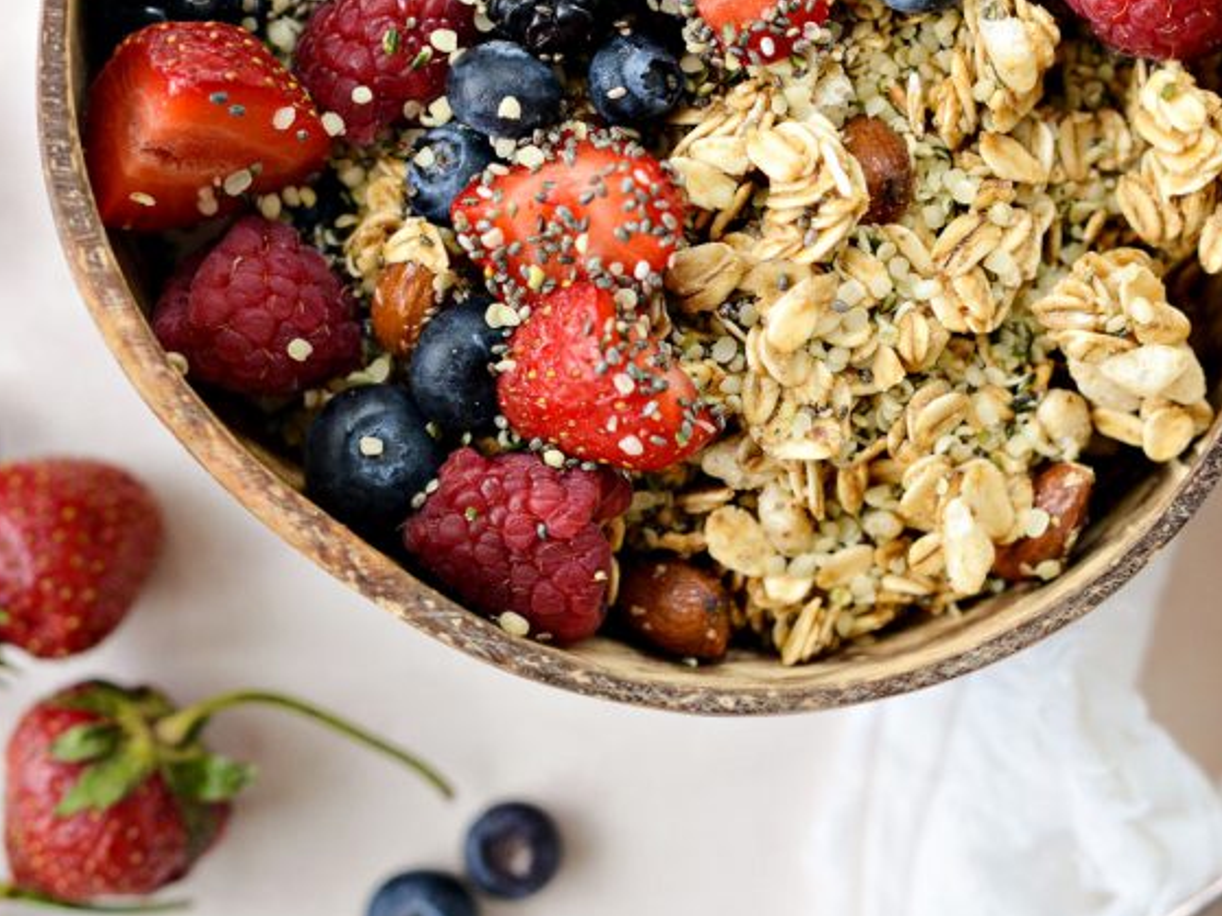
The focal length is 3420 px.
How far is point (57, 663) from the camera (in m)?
0.407
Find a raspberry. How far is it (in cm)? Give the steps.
Position in the image: (521, 538)
Opposite edges: (425, 503), (611, 571)
Apparent span = sqrt((611 - 425)**2 + (571 - 503)**2) = 198 px
Physical span ~ 2.0 cm
Depth = focal length * physical span / apparent span = 3420 * 2.0 / 198 = 34.5 cm
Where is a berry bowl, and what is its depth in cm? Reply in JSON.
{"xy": [683, 81], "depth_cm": 35.2}
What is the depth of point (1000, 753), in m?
0.405
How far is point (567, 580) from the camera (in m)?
0.339
